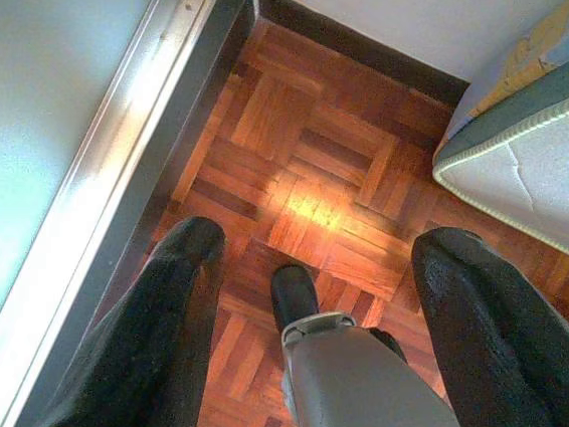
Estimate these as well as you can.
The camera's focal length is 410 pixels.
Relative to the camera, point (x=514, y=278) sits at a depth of 0.07 m.
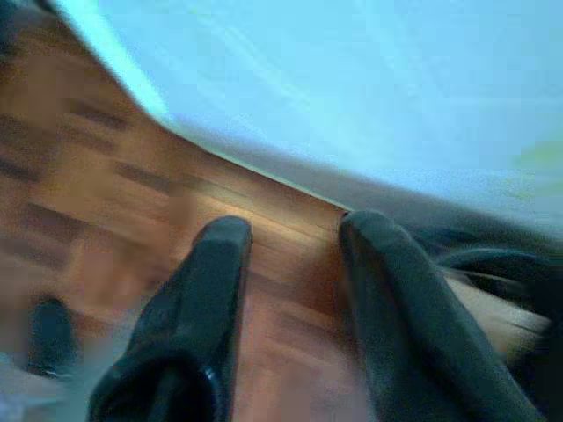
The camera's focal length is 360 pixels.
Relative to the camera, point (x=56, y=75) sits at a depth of 0.87 m.
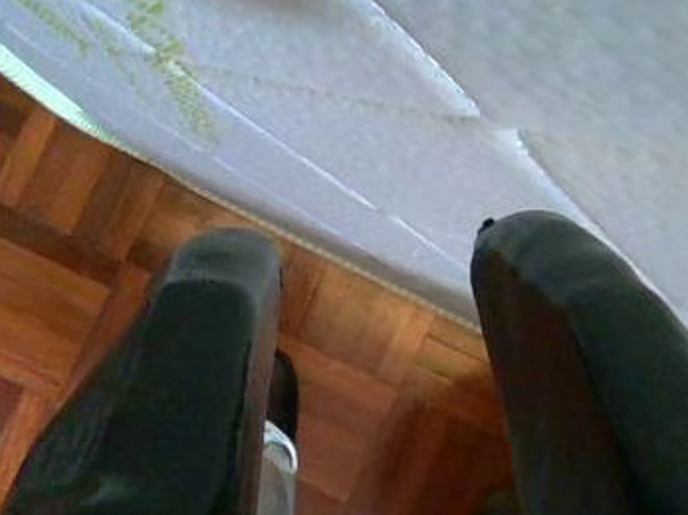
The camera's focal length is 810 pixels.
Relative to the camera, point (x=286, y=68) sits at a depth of 0.19 m.
